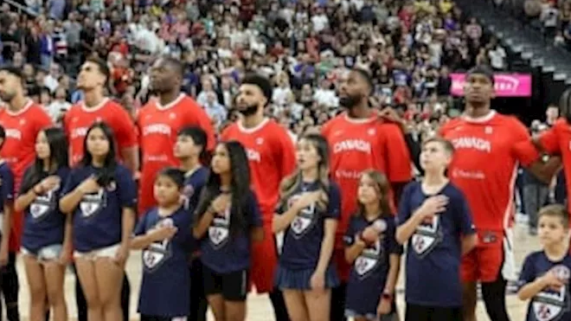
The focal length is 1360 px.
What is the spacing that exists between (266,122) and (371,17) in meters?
19.3

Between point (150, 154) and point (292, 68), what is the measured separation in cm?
1508

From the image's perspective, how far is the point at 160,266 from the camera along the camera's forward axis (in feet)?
24.1

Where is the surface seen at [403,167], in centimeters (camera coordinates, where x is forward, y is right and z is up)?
(728, 63, -4)

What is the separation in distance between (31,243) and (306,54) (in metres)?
16.3

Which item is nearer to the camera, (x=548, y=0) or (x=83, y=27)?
(x=83, y=27)

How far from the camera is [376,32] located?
25.8 metres

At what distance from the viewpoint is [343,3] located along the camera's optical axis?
87.5 ft

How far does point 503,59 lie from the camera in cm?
2602

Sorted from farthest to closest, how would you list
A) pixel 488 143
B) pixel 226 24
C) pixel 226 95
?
pixel 226 24 > pixel 226 95 > pixel 488 143

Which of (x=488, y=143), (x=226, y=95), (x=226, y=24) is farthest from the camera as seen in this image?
(x=226, y=24)

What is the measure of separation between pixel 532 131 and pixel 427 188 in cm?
998

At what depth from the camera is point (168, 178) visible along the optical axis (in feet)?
24.3

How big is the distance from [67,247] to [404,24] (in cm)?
1915

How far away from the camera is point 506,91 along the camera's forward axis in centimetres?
2514

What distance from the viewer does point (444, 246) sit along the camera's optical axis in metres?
6.66

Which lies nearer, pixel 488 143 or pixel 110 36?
pixel 488 143

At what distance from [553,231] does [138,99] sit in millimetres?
11832

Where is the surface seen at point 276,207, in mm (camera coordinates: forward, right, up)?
(7361, -49, -252)

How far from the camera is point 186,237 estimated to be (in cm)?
739

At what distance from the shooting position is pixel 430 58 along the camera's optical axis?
25.1m

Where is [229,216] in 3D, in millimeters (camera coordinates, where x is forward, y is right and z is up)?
(7231, -296, -298)
